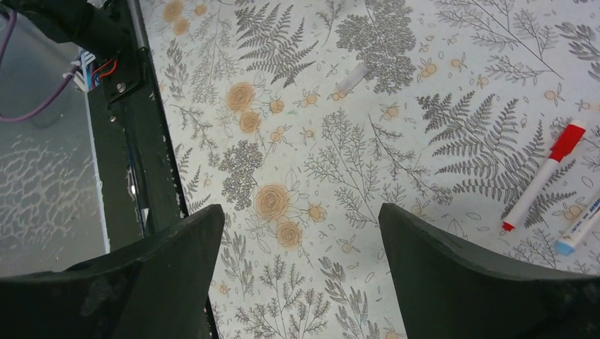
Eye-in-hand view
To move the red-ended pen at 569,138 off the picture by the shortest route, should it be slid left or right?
right
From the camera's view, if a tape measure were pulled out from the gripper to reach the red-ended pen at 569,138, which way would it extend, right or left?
right
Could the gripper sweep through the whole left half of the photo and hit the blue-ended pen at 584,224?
no
